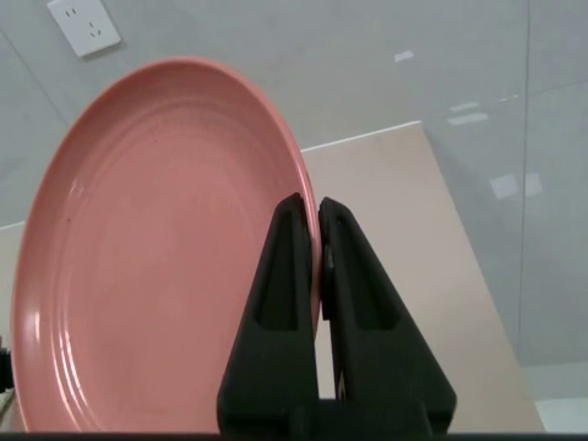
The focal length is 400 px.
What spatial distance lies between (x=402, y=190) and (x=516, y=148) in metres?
0.315

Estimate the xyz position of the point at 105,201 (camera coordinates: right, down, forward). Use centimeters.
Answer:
(-8.8, -0.9, 18.1)

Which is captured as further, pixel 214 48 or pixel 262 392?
pixel 214 48

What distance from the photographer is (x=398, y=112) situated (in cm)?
67.1

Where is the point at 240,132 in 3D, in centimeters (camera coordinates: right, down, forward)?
(-2.0, -3.2, 14.3)

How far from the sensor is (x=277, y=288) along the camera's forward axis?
86 mm

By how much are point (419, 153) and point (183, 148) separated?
484 millimetres

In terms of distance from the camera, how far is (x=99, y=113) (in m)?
0.170

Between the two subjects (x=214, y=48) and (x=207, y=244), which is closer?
(x=207, y=244)

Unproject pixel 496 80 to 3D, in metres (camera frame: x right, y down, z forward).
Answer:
(0.317, -0.220, 0.627)

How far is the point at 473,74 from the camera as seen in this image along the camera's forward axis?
2.045ft

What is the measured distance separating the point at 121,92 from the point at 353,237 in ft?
0.399

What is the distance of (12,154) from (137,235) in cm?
80.4

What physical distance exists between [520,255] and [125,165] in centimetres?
88.2

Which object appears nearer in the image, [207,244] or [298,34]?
[207,244]

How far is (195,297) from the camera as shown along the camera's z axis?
152 mm

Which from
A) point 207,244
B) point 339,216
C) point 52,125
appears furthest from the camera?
point 52,125

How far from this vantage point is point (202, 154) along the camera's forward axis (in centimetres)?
15.6

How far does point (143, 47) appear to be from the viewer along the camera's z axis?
62.1 cm

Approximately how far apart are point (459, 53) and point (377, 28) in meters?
0.132

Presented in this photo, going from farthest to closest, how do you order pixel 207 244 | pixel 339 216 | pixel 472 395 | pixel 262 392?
1. pixel 472 395
2. pixel 207 244
3. pixel 339 216
4. pixel 262 392

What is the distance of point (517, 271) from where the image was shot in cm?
88.3

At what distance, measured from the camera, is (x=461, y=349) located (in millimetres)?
336
